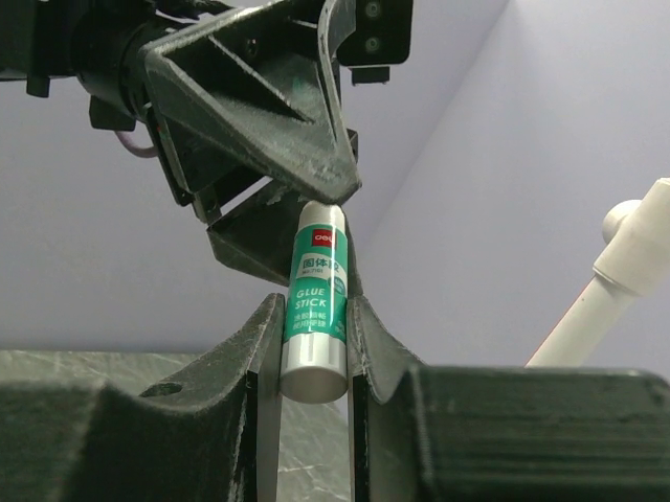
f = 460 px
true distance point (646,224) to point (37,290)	30.6 inches
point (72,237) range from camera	26.8 inches
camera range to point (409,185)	37.5 inches
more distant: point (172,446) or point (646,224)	Point (646,224)
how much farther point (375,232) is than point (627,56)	13.5 inches
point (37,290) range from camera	27.4 inches
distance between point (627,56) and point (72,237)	34.4 inches
